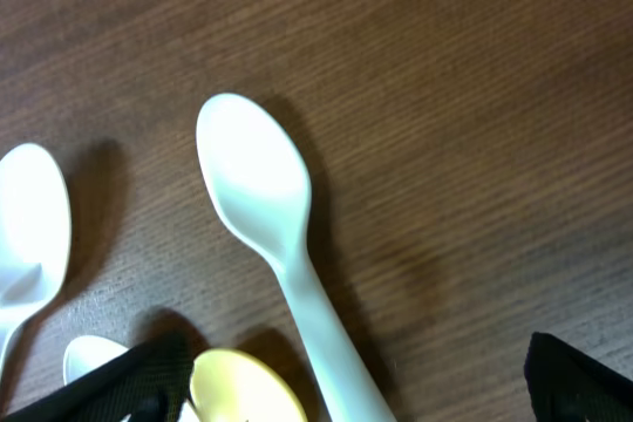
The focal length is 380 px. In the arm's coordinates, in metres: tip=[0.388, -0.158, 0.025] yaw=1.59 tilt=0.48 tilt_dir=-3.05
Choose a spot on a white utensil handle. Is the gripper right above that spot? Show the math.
White utensil handle: at (354, 400)
Going straight down, the gripper lands at: (361, 315)
Gap right in the picture ~ -0.002 m
Gap up in the picture ~ -0.025 m
Picture right, in the arm's axes = (cos(yaw), sin(yaw)) = (cos(1.59), sin(1.59)) = (-0.019, 1.000)
Picture up, in the arm's axes = (-sin(yaw), cos(yaw)) = (-1.000, -0.019)
Move = gap right * picture right + gap up * picture up = -0.002 * (-0.019, 1.000) + (-0.025) * (-1.000, -0.019) = (0.025, -0.002) m
Target = tip + move = (0.388, -0.158) + (0.025, -0.002) = (0.413, -0.160) m
Distance to move = sqrt(0.025**2 + (-0.002)**2) = 0.025 m
Lined up (within 0.02 m)? 0.025 >= 0.02, so no
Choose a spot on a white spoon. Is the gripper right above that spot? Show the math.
White spoon: at (256, 174)
Going straight down, the gripper lands at: (361, 315)
Gap right in the picture ~ -0.037 m
Gap up in the picture ~ 0.049 m
Picture right, in the arm's axes = (cos(yaw), sin(yaw)) = (cos(1.59), sin(1.59)) = (-0.019, 1.000)
Picture up, in the arm's axes = (-sin(yaw), cos(yaw)) = (-1.000, -0.019)
Move = gap right * picture right + gap up * picture up = -0.037 * (-0.019, 1.000) + 0.049 * (-1.000, -0.019) = (-0.048, -0.038) m
Target = tip + move = (0.388, -0.158) + (-0.048, -0.038) = (0.340, -0.196) m
Distance to move = sqrt((-0.048)**2 + (-0.038)**2) = 0.061 m
Lined up (within 0.02 m)? 0.061 >= 0.02, so no
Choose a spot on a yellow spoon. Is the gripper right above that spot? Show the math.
Yellow spoon: at (242, 393)
Going straight down, the gripper lands at: (361, 315)
Gap right in the picture ~ -0.040 m
Gap up in the picture ~ -0.025 m
Picture right, in the arm's axes = (cos(yaw), sin(yaw)) = (cos(1.59), sin(1.59)) = (-0.019, 1.000)
Picture up, in the arm's axes = (-sin(yaw), cos(yaw)) = (-1.000, -0.019)
Move = gap right * picture right + gap up * picture up = -0.040 * (-0.019, 1.000) + (-0.025) * (-1.000, -0.019) = (0.026, -0.040) m
Target = tip + move = (0.388, -0.158) + (0.026, -0.040) = (0.414, -0.198) m
Distance to move = sqrt(0.026**2 + (-0.040)**2) = 0.048 m
Lined up (within 0.02 m)? 0.048 >= 0.02, so no
